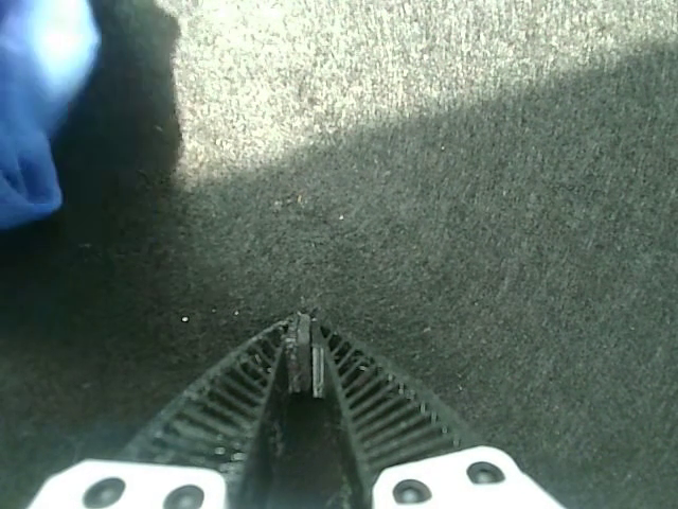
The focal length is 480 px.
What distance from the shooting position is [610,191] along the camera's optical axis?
141 mm

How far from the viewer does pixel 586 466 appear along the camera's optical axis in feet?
0.469

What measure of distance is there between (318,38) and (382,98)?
2.5 cm

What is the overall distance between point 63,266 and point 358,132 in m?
0.092

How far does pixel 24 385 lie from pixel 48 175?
0.062 metres

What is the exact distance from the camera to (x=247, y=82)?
0.450ft

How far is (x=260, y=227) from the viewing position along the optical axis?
0.454 feet

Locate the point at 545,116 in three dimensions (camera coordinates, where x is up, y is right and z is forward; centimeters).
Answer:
(3.8, 6.0, 13.9)

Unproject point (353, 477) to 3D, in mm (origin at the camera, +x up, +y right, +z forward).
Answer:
(-41, 3, 87)

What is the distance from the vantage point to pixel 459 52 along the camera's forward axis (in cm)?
13.8

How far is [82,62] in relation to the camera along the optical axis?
0.405 ft

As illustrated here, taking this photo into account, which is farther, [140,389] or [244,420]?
[140,389]

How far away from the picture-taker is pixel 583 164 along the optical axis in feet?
0.459

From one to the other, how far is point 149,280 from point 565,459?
13.2 cm

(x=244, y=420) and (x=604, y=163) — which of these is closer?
(x=244, y=420)

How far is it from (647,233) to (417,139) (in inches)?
2.88

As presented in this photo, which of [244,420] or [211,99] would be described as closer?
[244,420]

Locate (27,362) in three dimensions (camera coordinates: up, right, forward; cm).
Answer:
(-3.2, -8.7, 13.7)

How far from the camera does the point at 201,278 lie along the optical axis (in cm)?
13.9

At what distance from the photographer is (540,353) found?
141 mm

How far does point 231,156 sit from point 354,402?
3.06 inches
